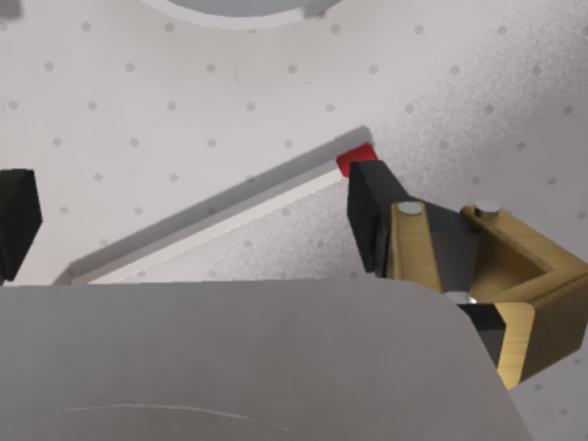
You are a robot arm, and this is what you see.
**Which sits nearest the claw tips: the pencil or the spot at pixel (480, 128)?**
pencil

**To get my fingers lined up with the spot at pixel (108, 254), which way and how far do I move sideways? I need it in meters. Digits only. Count left as positive.**
+0.031

**wrist view, fingers at the spot at pixel (108, 254), up or down?**
down

**How far past the fingertips, in the pointing direction, is the spot at pixel (108, 254)? I need it in meters. Digits only.**
0.042

